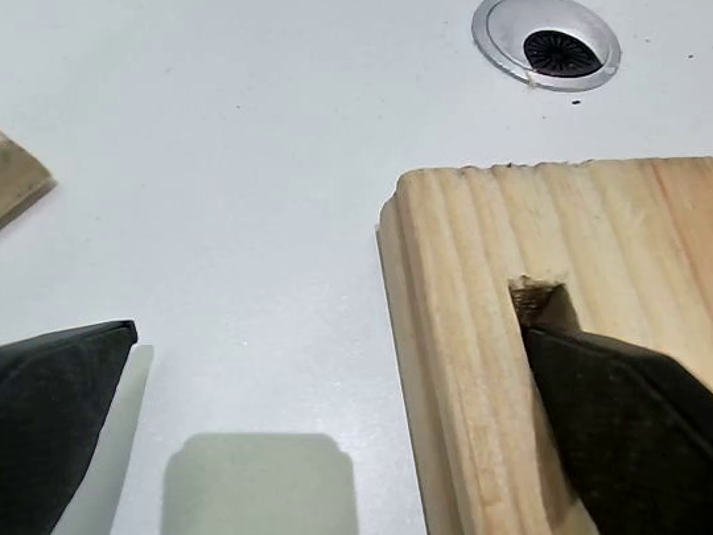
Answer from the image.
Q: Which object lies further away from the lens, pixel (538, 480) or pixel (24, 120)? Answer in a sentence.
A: It would be pixel (24, 120).
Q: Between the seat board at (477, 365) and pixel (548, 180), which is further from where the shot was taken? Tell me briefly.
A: Pixel (548, 180).
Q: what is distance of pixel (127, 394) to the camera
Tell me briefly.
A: 105 millimetres, roughly.
